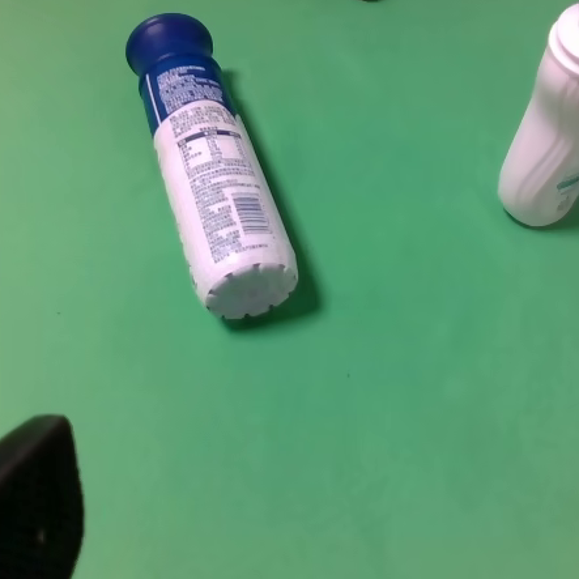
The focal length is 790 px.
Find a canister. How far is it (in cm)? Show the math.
Position in the image: (212, 173)
Edge pixels: (163, 181), (252, 148)
Size in pixels = sqrt((252 - 163)**2 + (181 - 148)**2) = 95 px
Physical size ~ 4.7 cm
Depth = focal length * physical size / size in pixels = 790 * 4.7 / 95 = 39.1 cm
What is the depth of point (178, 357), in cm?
38.4
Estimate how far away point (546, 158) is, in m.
0.366
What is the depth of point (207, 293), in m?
0.359
